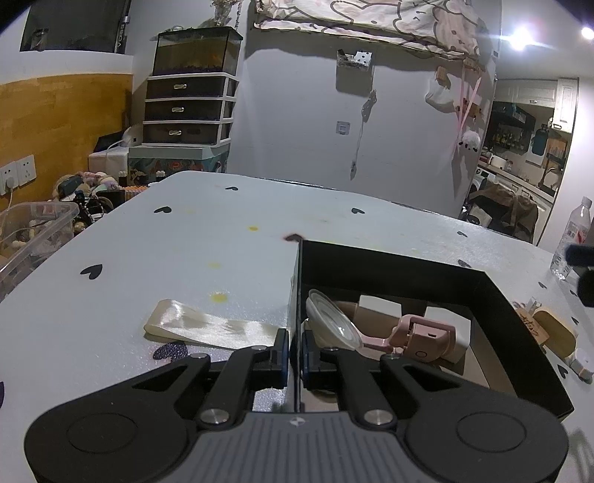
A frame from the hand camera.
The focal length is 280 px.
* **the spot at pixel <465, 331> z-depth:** 8.4 in.
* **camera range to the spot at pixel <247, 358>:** 3.6 in.
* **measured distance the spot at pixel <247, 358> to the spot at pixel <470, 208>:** 53.7 in.
